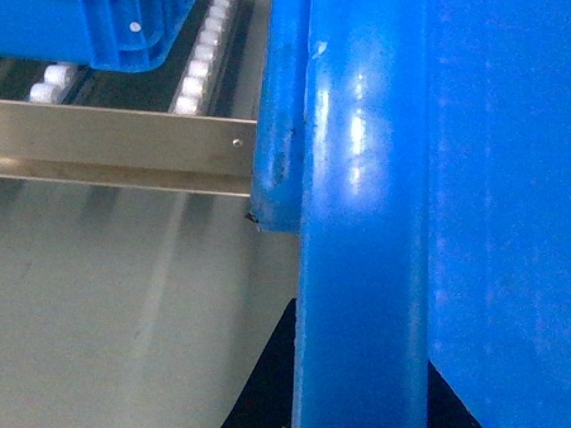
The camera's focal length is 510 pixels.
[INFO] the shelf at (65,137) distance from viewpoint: 19.7 in
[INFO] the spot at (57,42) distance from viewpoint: 20.8 in
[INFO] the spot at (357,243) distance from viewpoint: 2.6 in
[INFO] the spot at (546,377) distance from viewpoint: 8.2 in
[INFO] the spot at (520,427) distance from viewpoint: 8.1 in
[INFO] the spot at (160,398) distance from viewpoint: 28.1 in
